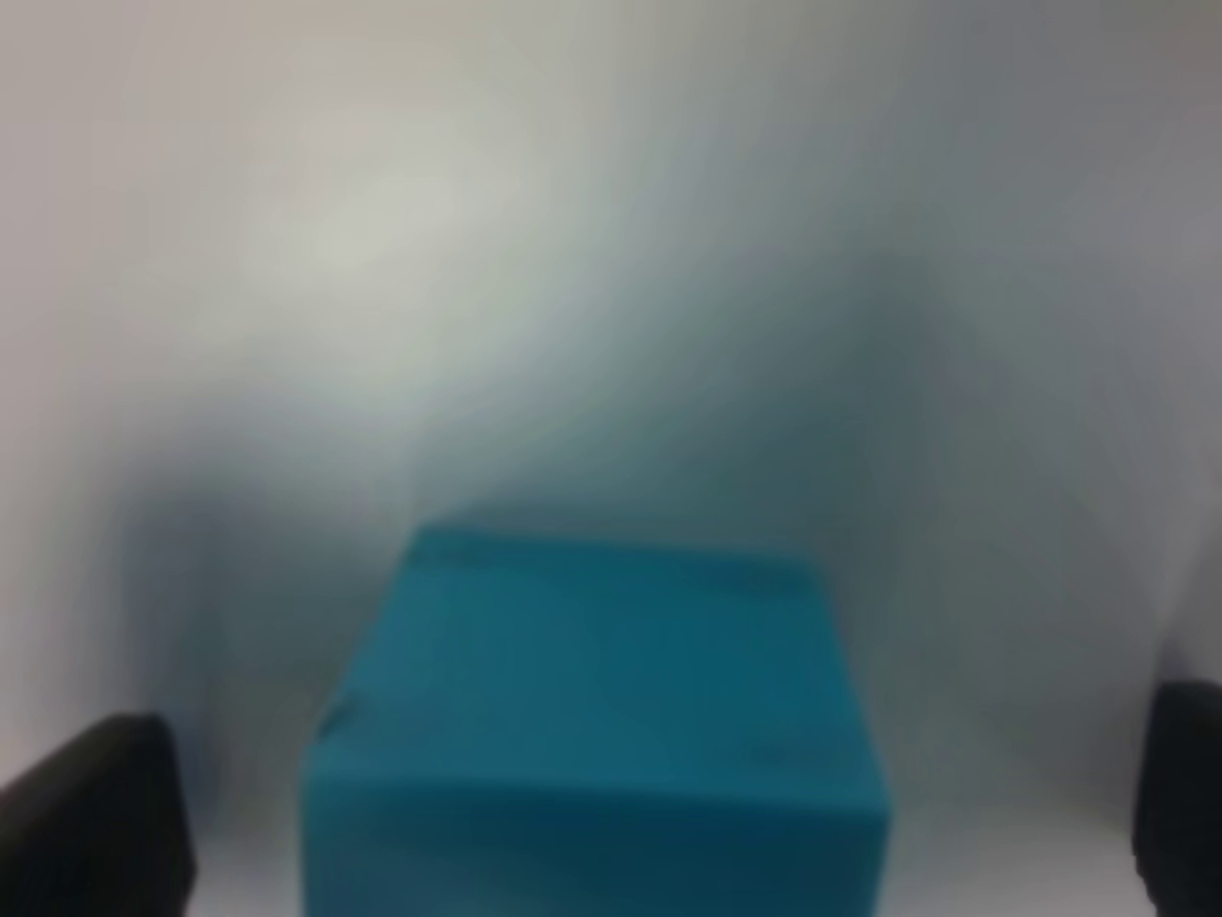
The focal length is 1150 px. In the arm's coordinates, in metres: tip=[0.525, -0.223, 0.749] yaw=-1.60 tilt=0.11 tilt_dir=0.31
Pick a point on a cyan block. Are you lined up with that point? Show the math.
Cyan block: pixel (516, 755)
Spot straight below the gripper: (651, 761)
Gap right in the image ~ -0.011 m
Gap up in the image ~ 0.013 m
Image right, in the arm's axes = (cos(yaw), sin(yaw)) = (cos(-1.60), sin(-1.60)) = (-0.029, -1.000)
Image up, in the arm's axes = (-sin(yaw), cos(yaw)) = (1.000, -0.029)
Move = gap right * image right + gap up * image up = -0.011 * (-0.029, -1.000) + 0.013 * (1.000, -0.029) = (0.013, 0.011) m
New position = tip + move = (0.525, -0.223) + (0.013, 0.011) = (0.538, -0.212) m
Length of the move = sqrt(0.013**2 + 0.011**2) = 0.017 m
Lined up (within 0.02 m)? 0.017 < 0.02, so yes
